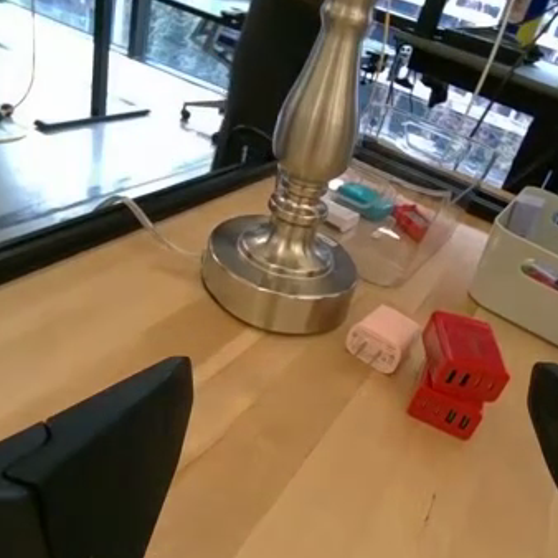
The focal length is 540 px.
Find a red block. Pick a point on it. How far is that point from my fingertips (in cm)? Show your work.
Where the fingertips would meet: at (358, 383), depth ≈ 11.0 cm
Red block: at (471, 375), depth ≈ 34.2 cm
Forward = object depth − fingertip depth = 34.2 − 11.0 = 23.2 cm
Right of the fingertips ≈ 9.4 cm
Down from the fingertips ≈ 3.6 cm
Total distance = √(forward² + right² + down²) = √(23.2² + 9.4² + 3.6²) = 25.3 cm
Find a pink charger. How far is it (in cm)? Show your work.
Location: (382, 335)
Edge pixels: (360, 322), (407, 353)
Apparent size = √((407 − 360)² + (353 − 322)²) = 56 px
Physical size ≈ 4.1 cm
Distance = focal length × physical size / apparent size = 540 × 4.1 / 56 = 39.5 cm
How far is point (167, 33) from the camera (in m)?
3.496
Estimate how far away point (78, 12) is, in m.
3.639
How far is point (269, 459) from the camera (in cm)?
30.9
